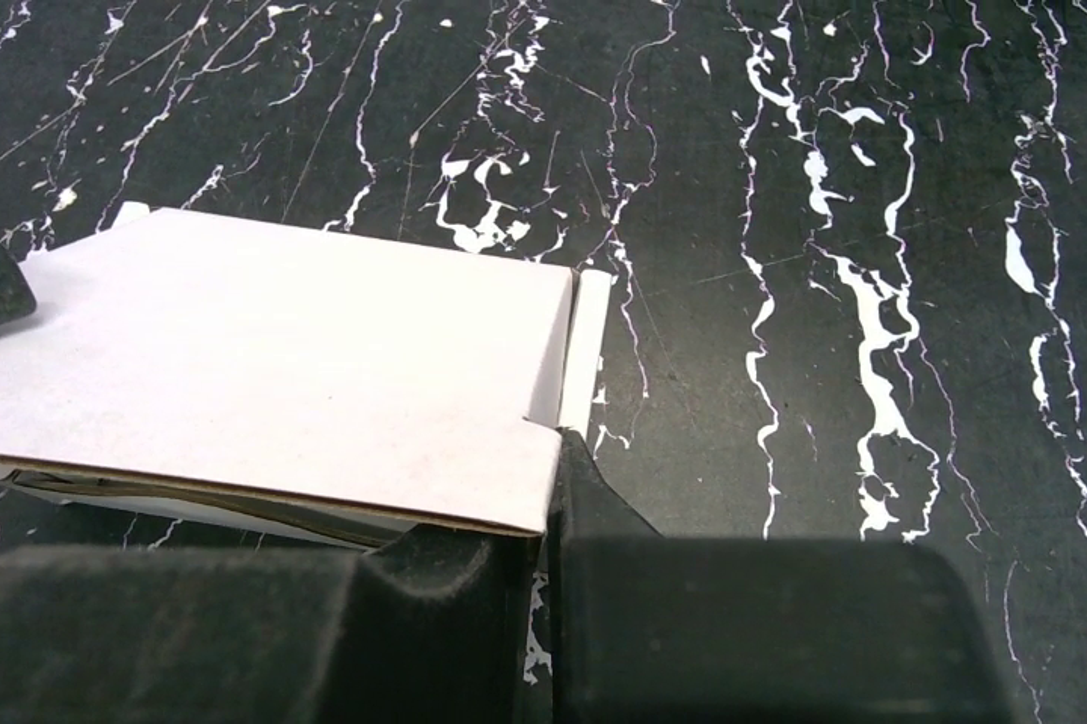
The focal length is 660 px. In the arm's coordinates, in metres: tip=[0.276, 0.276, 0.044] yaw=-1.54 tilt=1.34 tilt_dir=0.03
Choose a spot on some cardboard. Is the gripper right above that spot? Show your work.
Cardboard: pixel (280, 365)
Spot straight below the gripper: (542, 446)
Gap right in the picture ≈ -0.047 m
Gap up in the picture ≈ 0.001 m
Picture right, in the arm's axes = (cos(yaw), sin(yaw)) = (cos(-1.54), sin(-1.54)) = (0.031, -1.000)
Picture up, in the arm's axes = (-sin(yaw), cos(yaw)) = (1.000, 0.031)
Move = gap right × picture right + gap up × picture up = -0.047 × (0.031, -1.000) + 0.001 × (1.000, 0.031) = (0.000, 0.047) m
Goal = tip + move = (0.276, 0.276) + (0.000, 0.047) = (0.276, 0.323) m
Distance to move = √(0.000² + 0.047²) = 0.047 m
Lined up (within 0.02 m)? 0.047 ≥ 0.02, so no
